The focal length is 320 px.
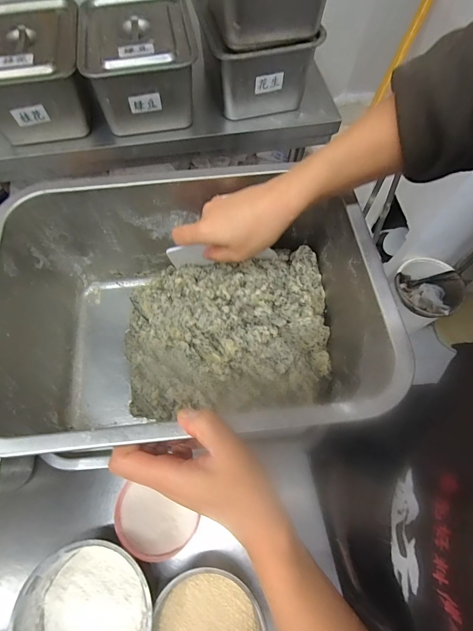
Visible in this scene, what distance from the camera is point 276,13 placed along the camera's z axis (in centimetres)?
70.8

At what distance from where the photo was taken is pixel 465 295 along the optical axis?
4.341 ft

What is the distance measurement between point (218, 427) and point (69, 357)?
0.862ft

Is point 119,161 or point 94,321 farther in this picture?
point 119,161

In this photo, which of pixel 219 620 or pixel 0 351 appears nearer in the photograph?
pixel 0 351

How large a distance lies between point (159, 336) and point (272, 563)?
9.80 inches

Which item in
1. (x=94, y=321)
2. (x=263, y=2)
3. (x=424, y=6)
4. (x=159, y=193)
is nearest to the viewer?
(x=159, y=193)

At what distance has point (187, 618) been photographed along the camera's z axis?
361mm

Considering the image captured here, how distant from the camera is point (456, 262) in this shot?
1.303 m

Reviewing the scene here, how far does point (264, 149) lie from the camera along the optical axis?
92.7cm

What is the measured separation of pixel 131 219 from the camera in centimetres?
36.8

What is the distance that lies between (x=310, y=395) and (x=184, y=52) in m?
0.802

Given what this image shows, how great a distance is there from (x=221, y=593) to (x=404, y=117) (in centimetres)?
52.9

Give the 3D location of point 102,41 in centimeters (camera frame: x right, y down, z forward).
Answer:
(-30.7, -61.7, 76.0)

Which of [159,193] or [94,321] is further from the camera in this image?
[94,321]

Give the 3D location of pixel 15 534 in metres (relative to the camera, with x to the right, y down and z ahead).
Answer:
(-0.321, 0.318, 0.425)

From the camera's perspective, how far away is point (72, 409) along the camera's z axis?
36.7cm

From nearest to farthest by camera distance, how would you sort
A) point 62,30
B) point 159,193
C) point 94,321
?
point 159,193 → point 94,321 → point 62,30

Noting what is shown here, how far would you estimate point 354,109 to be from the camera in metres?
1.270

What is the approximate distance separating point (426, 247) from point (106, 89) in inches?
46.87

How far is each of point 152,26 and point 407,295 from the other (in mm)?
1205

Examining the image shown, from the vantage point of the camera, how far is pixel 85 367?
39.3 cm

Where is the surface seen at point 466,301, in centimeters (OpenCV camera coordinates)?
(88.9, -4.6, 132.0)
